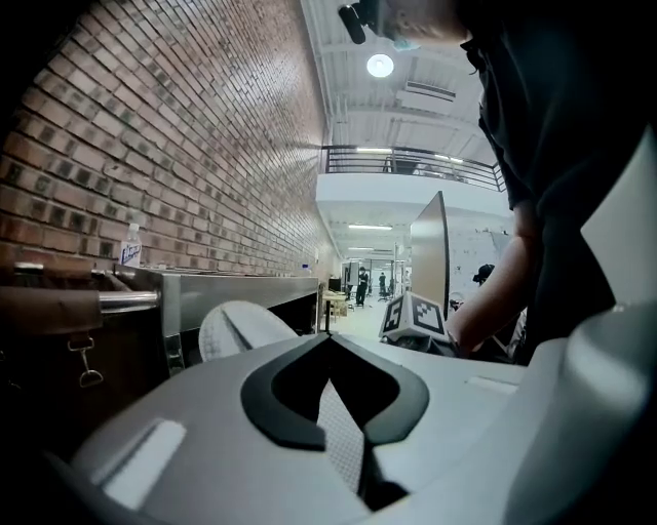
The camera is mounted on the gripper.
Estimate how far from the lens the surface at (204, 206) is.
About 0.62m from the camera.

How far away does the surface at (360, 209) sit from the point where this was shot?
Estimated at 3.18m.

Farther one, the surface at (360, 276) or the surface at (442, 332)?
The surface at (360, 276) is farther.

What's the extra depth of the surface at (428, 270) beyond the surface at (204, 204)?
Around 0.71m, I think.

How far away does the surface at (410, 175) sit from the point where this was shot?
Somewhere near 2.64m.

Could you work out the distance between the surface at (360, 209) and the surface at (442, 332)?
roughly 3.29m

